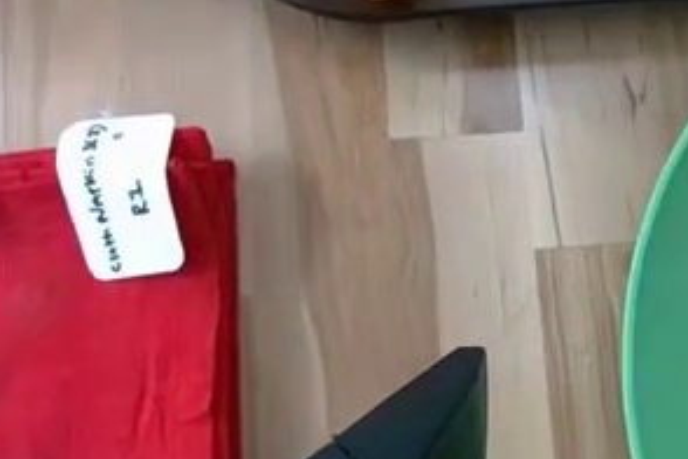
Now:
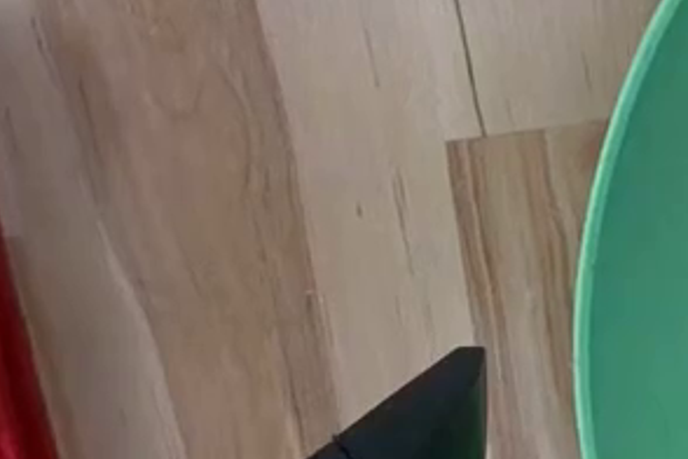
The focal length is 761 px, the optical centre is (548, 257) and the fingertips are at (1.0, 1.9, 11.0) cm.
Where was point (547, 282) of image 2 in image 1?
[601, 350]
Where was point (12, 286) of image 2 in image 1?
[239, 328]
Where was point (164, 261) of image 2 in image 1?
[340, 318]
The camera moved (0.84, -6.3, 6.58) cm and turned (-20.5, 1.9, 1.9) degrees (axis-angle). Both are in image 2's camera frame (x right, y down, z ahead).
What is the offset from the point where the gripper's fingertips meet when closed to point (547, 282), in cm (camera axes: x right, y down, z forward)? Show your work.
In image 1: (601, 350)
Lens distortion: small
Corrected for the turn = (601, 350) rotated by (20.5, -1.9, -1.9) degrees = (575, 72)
Shift in y = 72 - 282 = -210 px
Pixels from centre = 72 - 257 = -185 px
Depth = (focal length · move down - pixels from centre · move ahead) / shift = (761 · (-6.3) - (-185) · 6.58) / (-210) = (-4794.3 - (-1217.3)) / (-210) = -3577 / (-210) = 17.0 cm
Right of the camera = (x - centre x) · depth / focal length = (547 - 548) · 17.0 / 761 = 0.0 cm
Down from the camera = (y - centre y) · depth / focal length = (282 - 257) · 17.0 / 761 = 0.6 cm
From the fingertips = (right, down, depth) - fingertips = (0.0, 0.6, 17.0) - (1.0, 1.9, 11.0) = (-1.0, -1.3, 6.0) cm
Between the fingers? no
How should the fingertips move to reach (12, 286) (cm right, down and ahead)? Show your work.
In image 1: (239, 328)
Lens distortion: small
Corrected for the turn = (239, 328) rotated by (20.5, -1.9, -1.9) degrees = (197, 61)
Shift in y = 61 - 286 = -225 px
Pixels from centre = 61 - 257 = -196 px
Depth = (focal length · move down - pixels from centre · move ahead) / shift = (761 · (-6.3) - (-196) · 6.58) / (-225) = (-4794.3 - (-1289.68)) / (-225) = -3504.62 / (-225) = 15.6 cm
Right of the camera = (x - centre x) · depth / focal length = (12 - 548) · 15.6 / 761 = -11.0 cm
Down from the camera = (y - centre y) · depth / focal length = (286 - 257) · 15.6 / 761 = 0.6 cm
From the fingertips = (right, down, depth) - fingertips = (-11.0, 0.6, 15.6) - (1.0, 1.9, 11.0) = (-12.0, -1.3, 4.6) cm
Between the fingers? no
